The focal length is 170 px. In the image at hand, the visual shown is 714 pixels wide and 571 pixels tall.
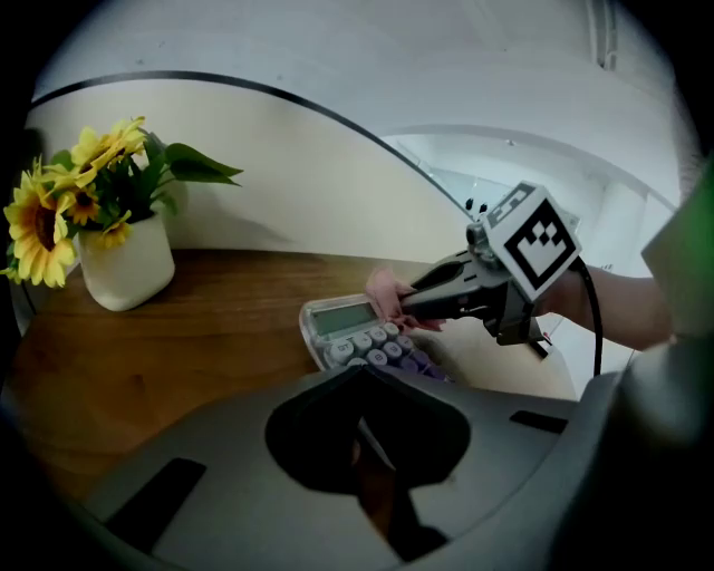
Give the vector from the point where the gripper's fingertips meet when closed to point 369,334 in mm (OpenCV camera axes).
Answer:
(0, -11, 28)

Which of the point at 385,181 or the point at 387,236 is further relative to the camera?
the point at 387,236

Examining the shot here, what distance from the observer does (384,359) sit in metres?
0.12

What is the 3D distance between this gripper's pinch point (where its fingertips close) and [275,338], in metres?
0.09

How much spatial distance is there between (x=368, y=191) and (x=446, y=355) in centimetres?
34.6

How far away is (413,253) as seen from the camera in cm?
56.0

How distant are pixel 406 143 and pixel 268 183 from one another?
3.96 metres

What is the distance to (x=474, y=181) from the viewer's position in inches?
111.11

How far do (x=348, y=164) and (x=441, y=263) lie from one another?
10.03 inches

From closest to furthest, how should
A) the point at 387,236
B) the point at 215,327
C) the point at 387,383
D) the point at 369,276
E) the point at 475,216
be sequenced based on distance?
the point at 387,383
the point at 215,327
the point at 369,276
the point at 387,236
the point at 475,216

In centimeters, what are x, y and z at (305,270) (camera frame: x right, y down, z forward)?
(-9.1, -2.2, 27.0)

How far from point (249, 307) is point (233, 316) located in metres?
0.02

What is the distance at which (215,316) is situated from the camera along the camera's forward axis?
13.3 cm

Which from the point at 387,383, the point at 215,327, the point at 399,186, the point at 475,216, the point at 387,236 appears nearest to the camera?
the point at 387,383

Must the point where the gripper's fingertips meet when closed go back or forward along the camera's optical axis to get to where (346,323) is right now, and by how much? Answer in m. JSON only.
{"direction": "forward", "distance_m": 0.045}

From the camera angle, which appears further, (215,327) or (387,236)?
(387,236)

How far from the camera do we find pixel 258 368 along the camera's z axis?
0.11 meters

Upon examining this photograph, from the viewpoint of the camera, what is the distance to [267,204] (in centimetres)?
24.7

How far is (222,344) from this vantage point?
0.374 ft

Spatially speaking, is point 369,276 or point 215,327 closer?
point 215,327

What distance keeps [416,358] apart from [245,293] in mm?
194

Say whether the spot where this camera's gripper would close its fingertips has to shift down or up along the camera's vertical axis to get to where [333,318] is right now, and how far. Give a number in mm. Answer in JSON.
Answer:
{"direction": "up", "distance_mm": 21}

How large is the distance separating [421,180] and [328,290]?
40.5 cm

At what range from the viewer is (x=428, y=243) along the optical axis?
58.7 centimetres

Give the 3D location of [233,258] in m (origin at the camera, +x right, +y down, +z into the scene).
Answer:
(-0.197, -0.040, 0.226)

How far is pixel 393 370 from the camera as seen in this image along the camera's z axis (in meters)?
0.10

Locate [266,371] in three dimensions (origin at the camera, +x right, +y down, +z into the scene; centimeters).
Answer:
(-7.3, 6.9, 11.2)
